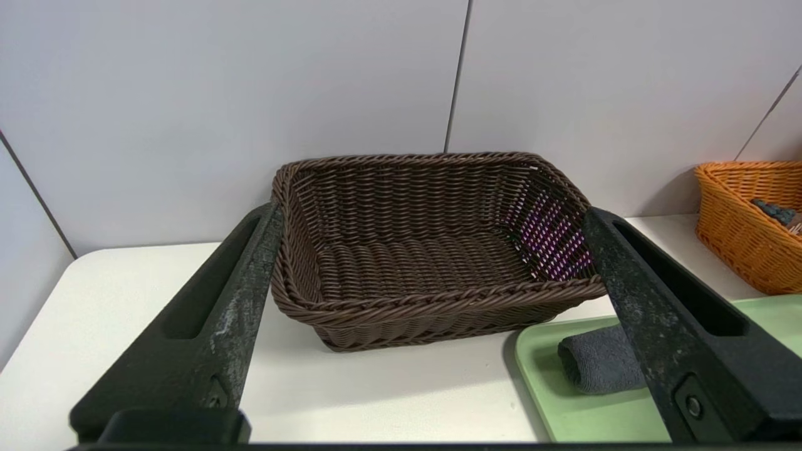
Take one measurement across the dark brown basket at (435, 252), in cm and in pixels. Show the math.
Actual size: about 18.9 cm
Opposite edges: (425, 154), (443, 339)
Size in the image = sqrt((443 - 425)^2 + (339 - 154)^2) = 186 px
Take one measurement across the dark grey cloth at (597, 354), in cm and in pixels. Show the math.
Actual size: about 4.9 cm
Opposite edges: (591, 331), (608, 392)
Size in the image = sqrt((608 - 591)^2 + (392 - 331)^2) = 63 px
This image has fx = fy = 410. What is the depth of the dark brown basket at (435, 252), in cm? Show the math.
Depth = focal length * actual size / size in the image = 410 * 18.9 / 186 = 41.7 cm
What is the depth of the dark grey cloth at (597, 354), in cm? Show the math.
Depth = focal length * actual size / size in the image = 410 * 4.9 / 63 = 31.9 cm
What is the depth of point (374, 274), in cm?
42.1
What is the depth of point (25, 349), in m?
0.342
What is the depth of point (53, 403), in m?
0.309
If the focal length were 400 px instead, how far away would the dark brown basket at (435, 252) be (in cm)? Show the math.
Depth = focal length * actual size / size in the image = 400 * 18.9 / 186 = 40.6 cm
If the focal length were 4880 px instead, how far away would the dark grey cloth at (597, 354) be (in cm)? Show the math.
Depth = focal length * actual size / size in the image = 4880 * 4.9 / 63 = 379.6 cm
